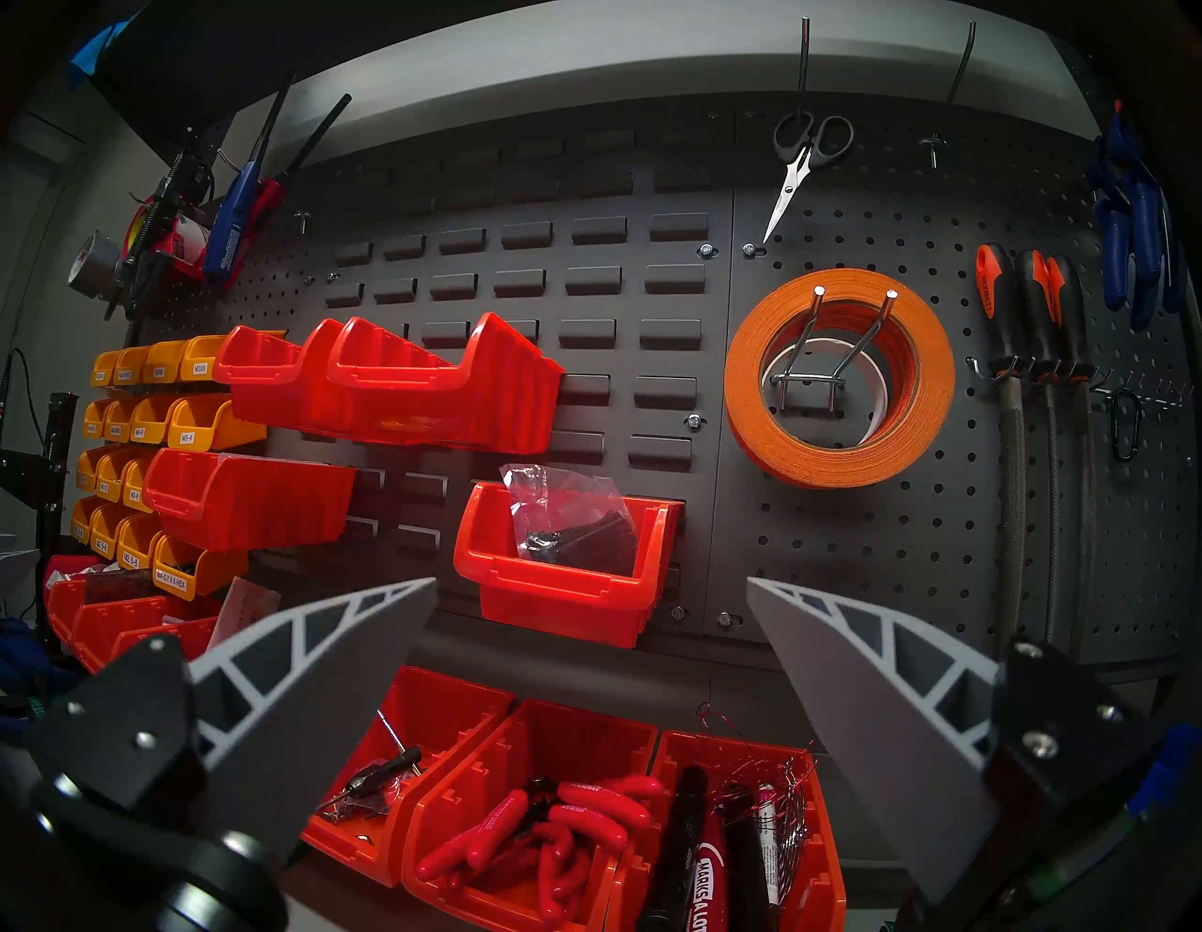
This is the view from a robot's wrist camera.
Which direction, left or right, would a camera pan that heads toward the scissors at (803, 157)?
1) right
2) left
1) right
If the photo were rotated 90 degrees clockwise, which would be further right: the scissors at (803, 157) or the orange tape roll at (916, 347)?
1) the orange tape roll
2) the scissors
2) the scissors
